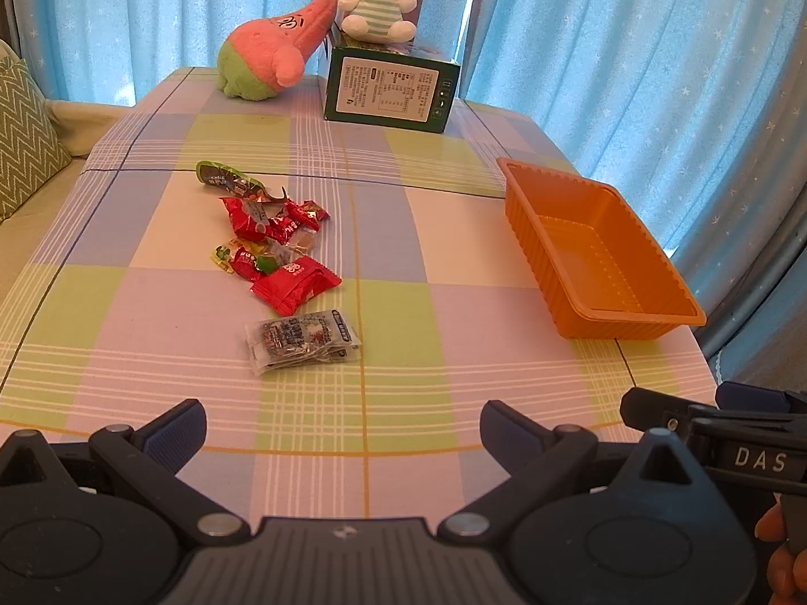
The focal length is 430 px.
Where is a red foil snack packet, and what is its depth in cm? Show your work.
Pixel: (303, 278)
Opposite edges: (266, 302), (324, 266)
Span in the image = √((324 − 266)² + (302 − 266)²) = 68 px
True span ≈ 6.2 cm
Distance = focal length × true span / span in the image = 430 × 6.2 / 68 = 39.2 cm
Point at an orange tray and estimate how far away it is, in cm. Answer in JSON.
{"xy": [608, 281], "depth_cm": 47.6}
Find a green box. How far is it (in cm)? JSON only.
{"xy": [404, 84], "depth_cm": 60.3}
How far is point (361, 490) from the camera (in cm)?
27.2
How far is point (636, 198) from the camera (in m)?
0.935
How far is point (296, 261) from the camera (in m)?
0.388
